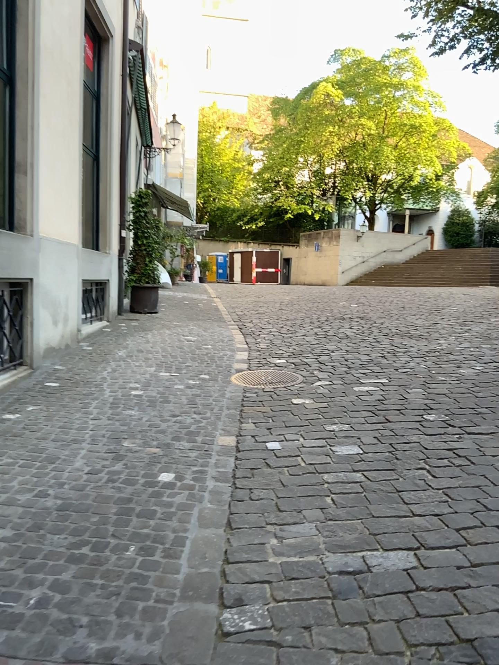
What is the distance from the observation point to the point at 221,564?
2266mm

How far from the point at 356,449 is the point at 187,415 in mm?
1282

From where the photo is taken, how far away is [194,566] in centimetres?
224

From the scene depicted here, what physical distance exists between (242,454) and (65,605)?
1578mm

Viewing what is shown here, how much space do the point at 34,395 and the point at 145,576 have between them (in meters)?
2.72

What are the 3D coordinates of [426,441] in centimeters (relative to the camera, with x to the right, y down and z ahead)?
(119, 78, 372)

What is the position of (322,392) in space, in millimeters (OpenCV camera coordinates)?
(644, 586, 4836)

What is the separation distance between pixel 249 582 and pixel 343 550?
1.51ft

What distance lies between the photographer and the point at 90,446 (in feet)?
11.4

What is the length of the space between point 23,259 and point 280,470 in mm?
2846

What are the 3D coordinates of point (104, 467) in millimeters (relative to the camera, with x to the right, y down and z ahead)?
(-822, 810, 3150)

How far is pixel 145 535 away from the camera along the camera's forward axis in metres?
2.45

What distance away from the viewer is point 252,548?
2383 millimetres

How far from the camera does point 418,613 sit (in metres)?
2.00

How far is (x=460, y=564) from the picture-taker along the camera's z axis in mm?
2305

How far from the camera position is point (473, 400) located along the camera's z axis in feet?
15.1

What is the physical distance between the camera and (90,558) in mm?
2260
